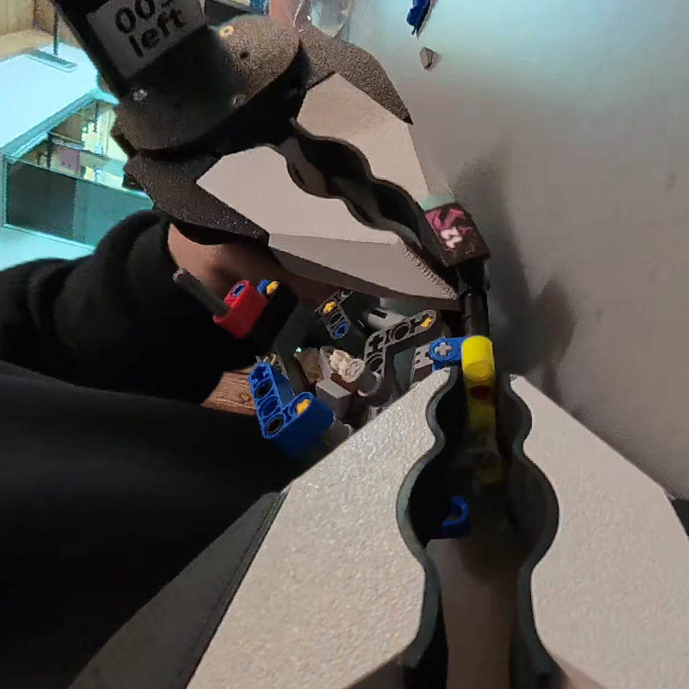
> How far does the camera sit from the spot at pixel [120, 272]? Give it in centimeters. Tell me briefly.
Approximately 38.5 centimetres.
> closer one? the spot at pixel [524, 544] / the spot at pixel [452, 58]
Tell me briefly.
Should be the spot at pixel [524, 544].
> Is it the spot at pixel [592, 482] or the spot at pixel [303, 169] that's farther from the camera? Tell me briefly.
The spot at pixel [303, 169], I'd say.
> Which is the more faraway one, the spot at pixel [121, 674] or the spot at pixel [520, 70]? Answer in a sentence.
The spot at pixel [520, 70], it's more distant.
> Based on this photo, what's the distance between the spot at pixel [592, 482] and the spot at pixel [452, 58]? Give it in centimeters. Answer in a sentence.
I'd say 29.9 centimetres.
